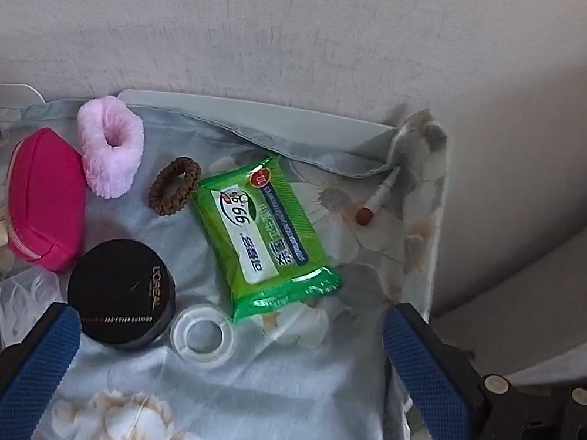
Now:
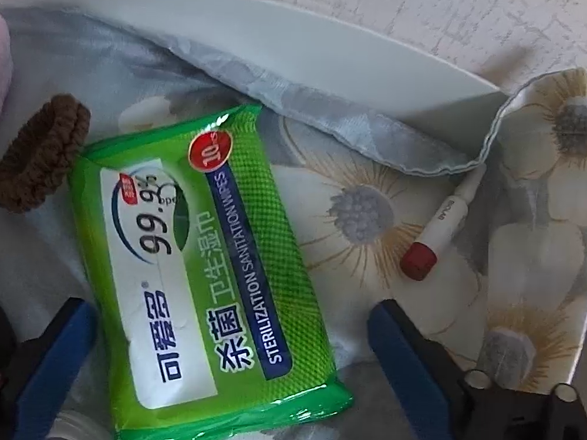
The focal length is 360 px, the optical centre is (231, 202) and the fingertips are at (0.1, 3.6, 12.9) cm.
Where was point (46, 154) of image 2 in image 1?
[182, 185]
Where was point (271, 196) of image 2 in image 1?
[291, 195]
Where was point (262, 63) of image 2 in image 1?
[277, 134]
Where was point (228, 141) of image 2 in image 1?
[268, 172]
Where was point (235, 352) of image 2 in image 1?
[284, 257]
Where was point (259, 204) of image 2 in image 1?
[286, 198]
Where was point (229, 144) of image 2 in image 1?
[268, 174]
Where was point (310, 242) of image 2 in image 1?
[311, 213]
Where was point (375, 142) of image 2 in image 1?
[336, 165]
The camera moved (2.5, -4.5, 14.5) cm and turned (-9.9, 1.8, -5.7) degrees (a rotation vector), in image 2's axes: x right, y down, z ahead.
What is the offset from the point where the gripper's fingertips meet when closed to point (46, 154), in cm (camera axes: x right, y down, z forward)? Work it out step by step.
In image 1: (182, 185)
Lens distortion: too large to triangulate
Estimated depth: about 11.2 cm
Right of the camera: about -6.4 cm
Down from the camera: about -1.7 cm
Offset = (right, down, depth) - fingertips = (-6.4, -1.7, 11.2) - (0.1, 3.6, 12.9) = (-6.5, -5.3, -1.7) cm
Would the fingertips close on that exact spot? no
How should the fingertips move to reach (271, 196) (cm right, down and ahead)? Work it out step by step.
In image 1: (291, 195)
Lens distortion: small
With the camera's turn undone = (291, 195) rotated by (9.9, -1.8, 5.7) degrees = (284, 138)
Parallax in y = 138 - 196 = -58 px
Pixels from centre = 138 - 202 = -64 px
Depth = (focal length * move down - pixels from centre * move ahead) / parallax = (360 * (-4.5) - (-64) * 14.5) / (-58) = (-1620 - (-928)) / (-58) = -692 / (-58) = 11.9 cm
Right of the camera = (x - centre x) * depth / focal length = (271 - 231) * 11.9 / 360 = 1.3 cm
Down from the camera = (y - centre y) * depth / focal length = (196 - 202) * 11.9 / 360 = -0.2 cm
Offset = (right, down, depth) - fingertips = (1.3, -0.2, 11.9) - (0.1, 3.6, 12.9) = (1.2, -3.8, -1.0) cm
Would the fingertips close on that exact spot? no
